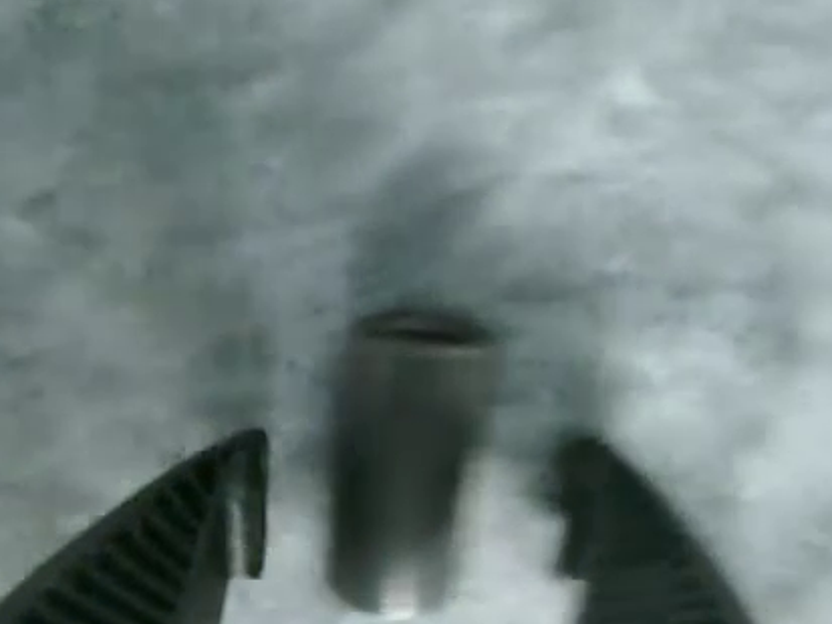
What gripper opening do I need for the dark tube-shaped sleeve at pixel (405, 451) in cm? approx. 1.8cm
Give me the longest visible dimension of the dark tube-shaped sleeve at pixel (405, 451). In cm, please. approx. 4.0cm
